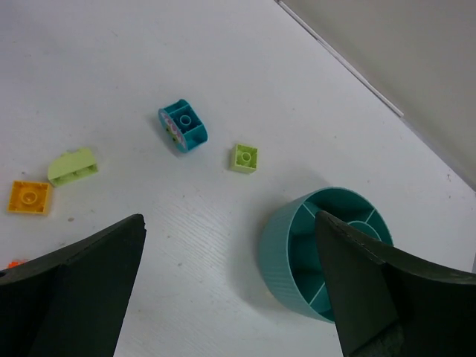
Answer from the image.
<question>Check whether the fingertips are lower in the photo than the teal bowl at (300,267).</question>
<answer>no</answer>
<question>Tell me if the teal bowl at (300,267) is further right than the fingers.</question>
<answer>yes</answer>
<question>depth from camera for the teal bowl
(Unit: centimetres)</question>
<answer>about 34.5 centimetres</answer>
